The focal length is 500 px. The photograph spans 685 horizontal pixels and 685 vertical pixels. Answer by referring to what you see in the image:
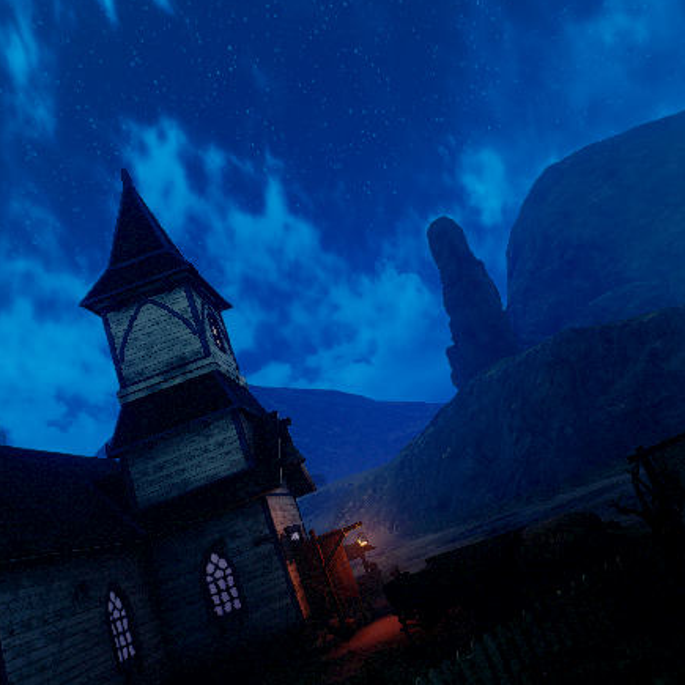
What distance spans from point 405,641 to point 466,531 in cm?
2051

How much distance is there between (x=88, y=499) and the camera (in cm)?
1707

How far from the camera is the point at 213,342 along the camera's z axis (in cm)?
1936

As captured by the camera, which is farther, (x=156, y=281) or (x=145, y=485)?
(x=156, y=281)

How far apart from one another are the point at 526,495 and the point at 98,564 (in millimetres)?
29521

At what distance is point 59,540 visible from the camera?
12425 mm

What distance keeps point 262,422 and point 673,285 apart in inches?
2972

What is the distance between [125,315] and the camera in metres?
19.1

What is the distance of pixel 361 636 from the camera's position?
14.1 meters

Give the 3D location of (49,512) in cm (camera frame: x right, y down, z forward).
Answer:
(-782, 463, 1425)

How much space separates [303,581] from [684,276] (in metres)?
75.4

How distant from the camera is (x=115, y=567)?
47.2 ft

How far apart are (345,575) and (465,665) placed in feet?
34.5

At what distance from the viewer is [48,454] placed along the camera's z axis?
21484 millimetres

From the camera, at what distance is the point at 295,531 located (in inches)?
716

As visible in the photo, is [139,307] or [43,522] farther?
[139,307]

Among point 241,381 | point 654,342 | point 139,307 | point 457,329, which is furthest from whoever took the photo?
point 457,329

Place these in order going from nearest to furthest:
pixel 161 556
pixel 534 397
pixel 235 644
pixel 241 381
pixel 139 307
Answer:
1. pixel 235 644
2. pixel 161 556
3. pixel 139 307
4. pixel 241 381
5. pixel 534 397

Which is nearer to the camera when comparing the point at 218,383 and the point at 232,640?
the point at 232,640

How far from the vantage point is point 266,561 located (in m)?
15.4

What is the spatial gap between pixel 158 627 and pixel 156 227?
14.2 metres

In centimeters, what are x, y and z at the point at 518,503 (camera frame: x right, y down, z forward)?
(1293, 1179, 3496)

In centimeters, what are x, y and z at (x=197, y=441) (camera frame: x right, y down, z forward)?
(-467, 329, 1691)
